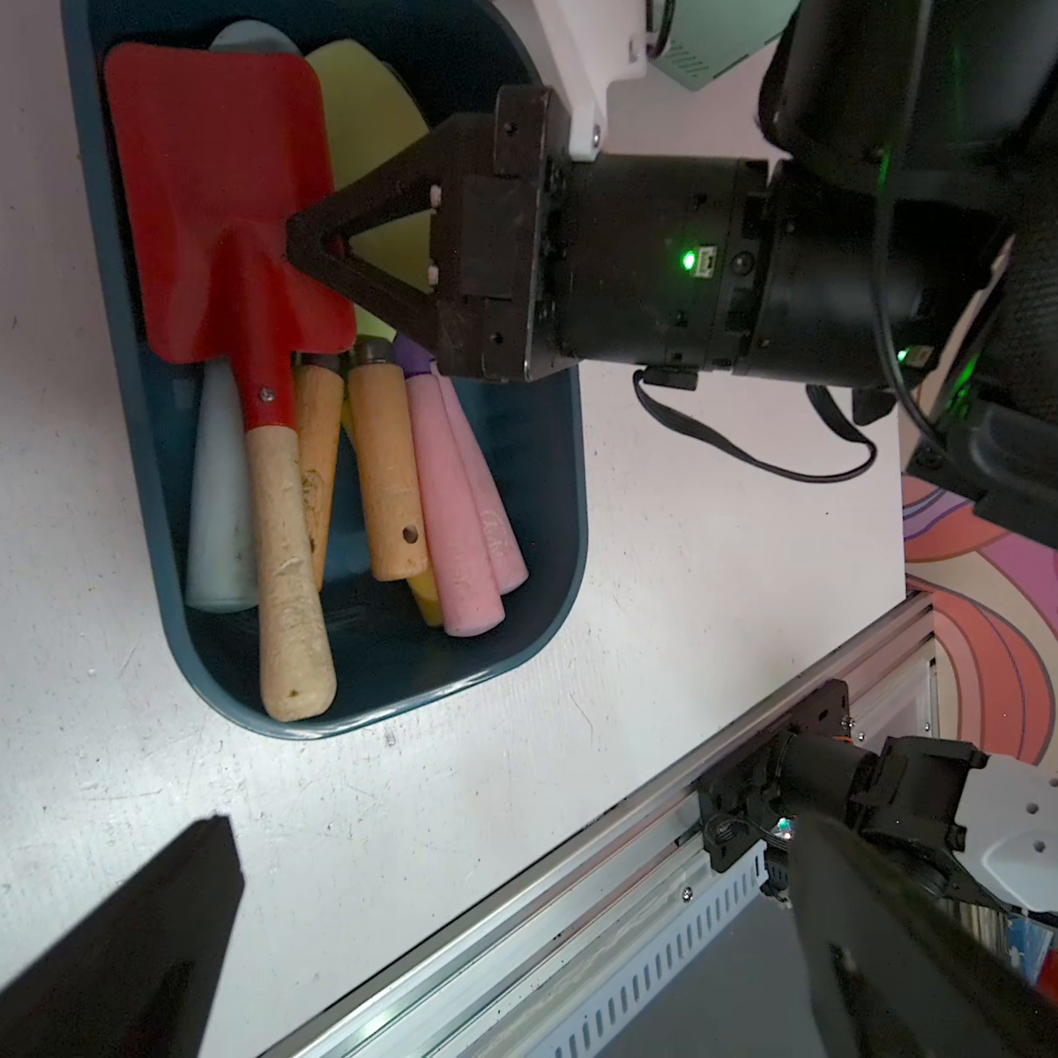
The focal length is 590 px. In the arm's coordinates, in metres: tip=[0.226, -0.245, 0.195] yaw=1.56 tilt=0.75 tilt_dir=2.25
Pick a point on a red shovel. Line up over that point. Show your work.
Red shovel: at (219, 202)
Going straight down, the gripper lands at: (297, 685)
Offset right in the image ~ -0.018 m
Offset up in the image ~ 0.149 m
Image right, in the arm's axes = (cos(yaw), sin(yaw)) = (cos(1.56), sin(1.56)) = (0.011, 1.000)
Image up, in the arm's axes = (-sin(yaw), cos(yaw)) = (-1.000, 0.011)
Move = offset right * image right + offset up * image up = -0.018 * (0.011, 1.000) + 0.149 * (-1.000, 0.011) = (-0.149, -0.016) m
Target = tip + move = (0.226, -0.245) + (-0.149, -0.016) = (0.077, -0.261) m
Distance to move = sqrt((-0.149)**2 + (-0.016)**2) = 0.150 m
Lined up to begin with (within 0.02 m)? 0.150 >= 0.02, so no
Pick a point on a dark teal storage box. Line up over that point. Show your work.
Dark teal storage box: at (563, 513)
Going straight down, the gripper lands at: (297, 685)
Offset right in the image ~ 0.118 m
Offset up in the image ~ 0.051 m
Image right, in the arm's axes = (cos(yaw), sin(yaw)) = (cos(1.56), sin(1.56)) = (0.011, 1.000)
Image up, in the arm's axes = (-sin(yaw), cos(yaw)) = (-1.000, 0.011)
Move = offset right * image right + offset up * image up = 0.118 * (0.011, 1.000) + 0.051 * (-1.000, 0.011) = (-0.050, 0.119) m
Target = tip + move = (0.226, -0.245) + (-0.050, 0.119) = (0.176, -0.126) m
Distance to move = sqrt((-0.050)**2 + 0.119**2) = 0.129 m
Lined up to begin with (within 0.02 m)? 0.129 >= 0.02, so no
